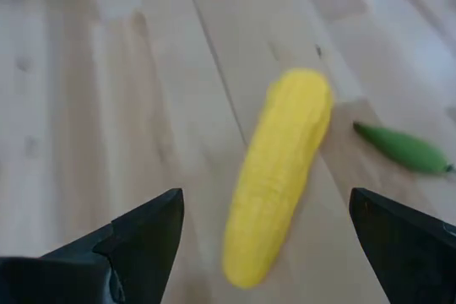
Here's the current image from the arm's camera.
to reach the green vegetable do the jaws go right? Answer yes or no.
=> yes
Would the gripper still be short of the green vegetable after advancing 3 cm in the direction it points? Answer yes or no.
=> yes
